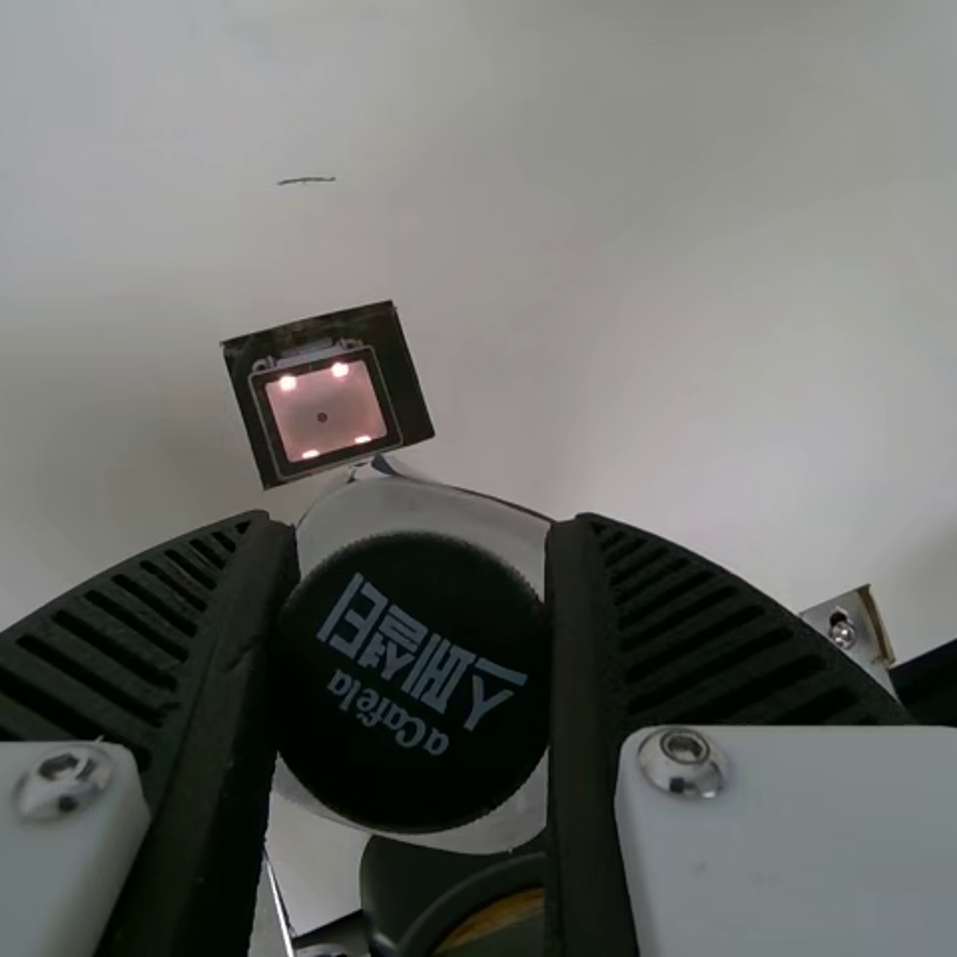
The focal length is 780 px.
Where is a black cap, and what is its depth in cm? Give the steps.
Pixel: (409, 666)
Edge pixels: (409, 533), (409, 830)
Apparent size = 830 - 533 = 297 px
True size ~ 3.9 cm
Depth = focal length * true size / apparent size = 780 * 3.9 / 297 = 10.2 cm
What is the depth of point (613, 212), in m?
0.345
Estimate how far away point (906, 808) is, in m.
0.063
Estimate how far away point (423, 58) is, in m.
0.335
